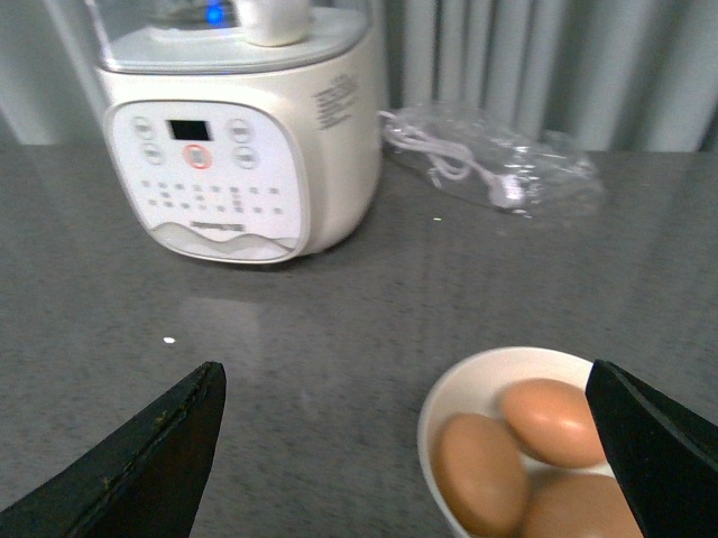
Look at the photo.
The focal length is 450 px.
### How do I reposition the tool tip sideways and up or down so it's aimed at the white bowl at pixel <470, 387>? (in millimetres)
50mm right / 100mm down

### What depth does the camera see the white bowl at pixel <470, 387> at? (in millimetres)
236mm

